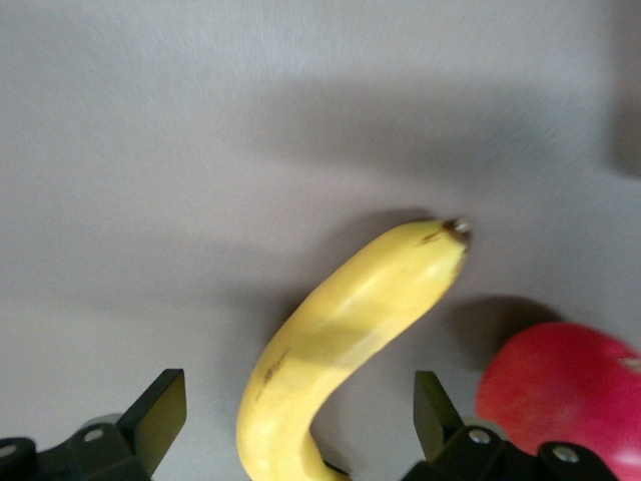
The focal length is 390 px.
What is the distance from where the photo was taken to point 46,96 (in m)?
0.172

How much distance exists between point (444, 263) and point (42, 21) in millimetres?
194

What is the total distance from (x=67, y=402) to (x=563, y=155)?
1.009ft

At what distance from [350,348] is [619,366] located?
10.4 centimetres

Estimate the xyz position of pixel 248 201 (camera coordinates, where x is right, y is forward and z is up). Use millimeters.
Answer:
(-35, 184, 20)

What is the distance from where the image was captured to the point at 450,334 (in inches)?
7.96

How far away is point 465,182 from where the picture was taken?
17.3cm

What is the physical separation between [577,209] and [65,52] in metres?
0.235

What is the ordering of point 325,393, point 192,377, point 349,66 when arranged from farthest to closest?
point 192,377 > point 325,393 > point 349,66

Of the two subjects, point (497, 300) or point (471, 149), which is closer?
point (471, 149)

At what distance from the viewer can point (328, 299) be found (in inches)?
6.60

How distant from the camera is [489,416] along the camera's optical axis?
0.173 m

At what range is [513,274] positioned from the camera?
0.614 feet

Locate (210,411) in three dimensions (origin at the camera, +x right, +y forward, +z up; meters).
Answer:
(-0.069, 0.236, -0.102)

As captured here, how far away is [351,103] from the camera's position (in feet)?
0.538

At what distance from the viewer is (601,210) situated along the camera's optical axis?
0.173m

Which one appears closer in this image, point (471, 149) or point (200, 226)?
point (471, 149)

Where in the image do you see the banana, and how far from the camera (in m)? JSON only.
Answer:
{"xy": [347, 336], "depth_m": 0.164}
